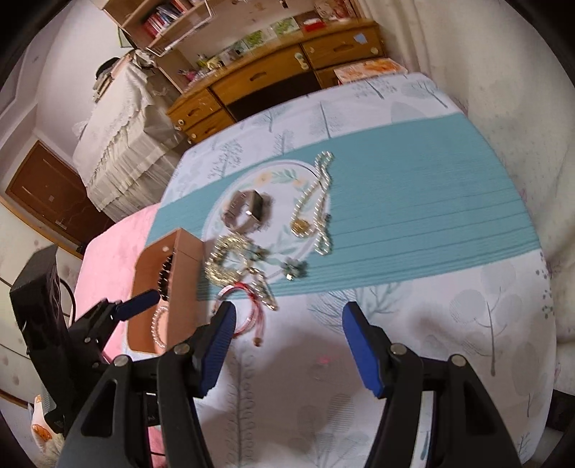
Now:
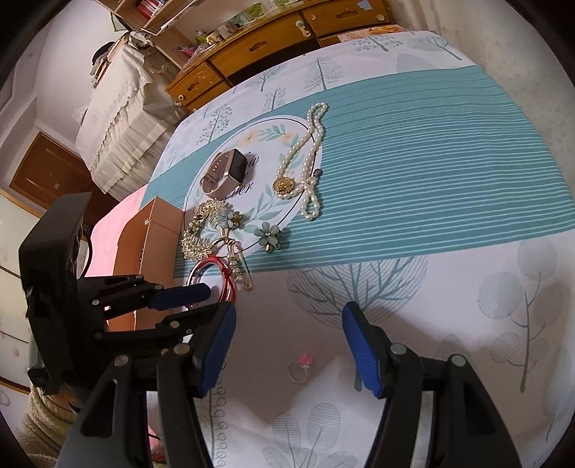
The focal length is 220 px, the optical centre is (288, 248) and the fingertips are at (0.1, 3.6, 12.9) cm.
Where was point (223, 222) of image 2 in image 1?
[247, 254]
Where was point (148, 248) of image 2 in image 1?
[175, 275]
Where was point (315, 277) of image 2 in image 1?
[328, 298]
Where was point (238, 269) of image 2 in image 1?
[264, 293]
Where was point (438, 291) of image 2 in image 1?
[420, 305]
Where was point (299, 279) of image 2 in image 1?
[316, 301]
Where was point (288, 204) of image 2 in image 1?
[304, 242]
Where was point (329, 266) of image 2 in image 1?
[338, 291]
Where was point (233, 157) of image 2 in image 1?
[253, 198]
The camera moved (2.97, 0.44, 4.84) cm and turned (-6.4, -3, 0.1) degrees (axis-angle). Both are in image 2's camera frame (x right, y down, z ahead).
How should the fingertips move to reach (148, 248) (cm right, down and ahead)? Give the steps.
Same point in image 1: (175, 275)
Lens distortion: too large to triangulate
Depth by eye ~ 21.7 cm
Right of the camera ~ -16.2 cm
Down from the camera ~ 0.1 cm
From the fingertips = (right, down, depth) - fingertips = (-16.2, 0.1, 21.7) - (0.1, 3.6, 12.9) = (-16.3, -3.5, 8.8) cm
Would the fingertips close on that exact spot? no
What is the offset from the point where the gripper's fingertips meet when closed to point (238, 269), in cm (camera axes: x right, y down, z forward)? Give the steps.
Same point in image 1: (264, 293)
Lens distortion: small
Without the rotation = (264, 293) rotated by (6.4, 3, -0.1) degrees = (276, 268)
Disparity in x = 276 - 238 = 38 px
Pixels from centre = 276 - 288 = -12 px
Depth = (focal length * move right - pixels from centre * move ahead) / disparity = (220 * 2.97 - (-12) * 4.84) / 38 = (653.4 - (-58.08)) / 38 = 711.48 / 38 = 18.7 cm
Right of the camera = (x - centre x) * depth / focal length = (238 - 288) * 18.7 / 220 = -4.2 cm
Down from the camera = (y - centre y) * depth / focal length = (269 - 248) * 18.7 / 220 = 1.8 cm
From the fingertips = (right, down, depth) - fingertips = (-4.2, 1.8, 18.7) - (0.1, 3.6, 12.9) = (-4.3, -1.8, 5.8) cm
Would the fingertips close on that exact spot? no
